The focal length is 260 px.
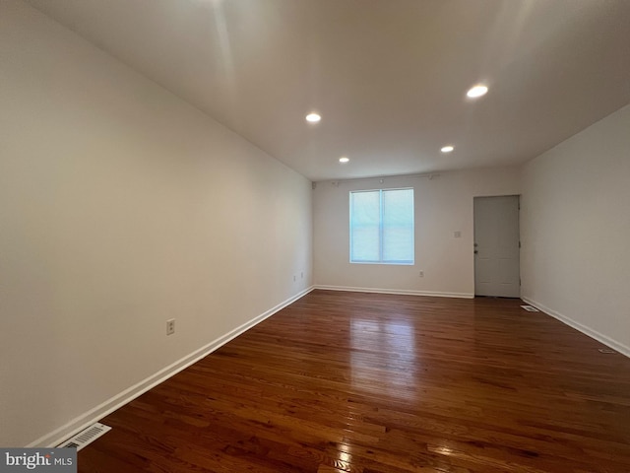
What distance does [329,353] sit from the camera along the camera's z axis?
2.83m

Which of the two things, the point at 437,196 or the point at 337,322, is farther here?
the point at 437,196

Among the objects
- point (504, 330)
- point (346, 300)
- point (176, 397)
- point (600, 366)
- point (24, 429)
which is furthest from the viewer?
point (346, 300)

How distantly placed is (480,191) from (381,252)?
7.70ft

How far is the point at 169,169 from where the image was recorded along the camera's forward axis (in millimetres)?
2381

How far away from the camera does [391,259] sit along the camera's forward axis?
5.87 meters

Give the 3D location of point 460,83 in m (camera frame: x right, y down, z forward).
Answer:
(1.25, -1.32, 2.21)

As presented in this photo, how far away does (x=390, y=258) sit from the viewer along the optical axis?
5875 millimetres

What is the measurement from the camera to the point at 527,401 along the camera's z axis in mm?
1965

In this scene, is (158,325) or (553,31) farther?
(158,325)

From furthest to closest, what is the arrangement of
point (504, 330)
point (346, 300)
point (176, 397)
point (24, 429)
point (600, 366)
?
point (346, 300) → point (504, 330) → point (600, 366) → point (176, 397) → point (24, 429)

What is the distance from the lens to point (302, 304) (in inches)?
194

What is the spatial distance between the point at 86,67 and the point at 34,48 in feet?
0.86

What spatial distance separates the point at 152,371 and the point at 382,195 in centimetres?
523

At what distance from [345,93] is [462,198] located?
4067mm

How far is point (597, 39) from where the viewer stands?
5.63 feet

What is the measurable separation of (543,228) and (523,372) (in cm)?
297

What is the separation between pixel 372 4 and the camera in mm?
1458

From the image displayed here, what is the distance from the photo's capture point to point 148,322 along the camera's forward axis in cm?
217

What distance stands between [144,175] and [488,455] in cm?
308

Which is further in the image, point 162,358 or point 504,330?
point 504,330

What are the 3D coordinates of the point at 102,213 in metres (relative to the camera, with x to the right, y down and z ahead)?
(-1.52, -0.17, 1.84)

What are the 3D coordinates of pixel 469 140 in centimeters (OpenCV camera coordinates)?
(215, -134, 358)
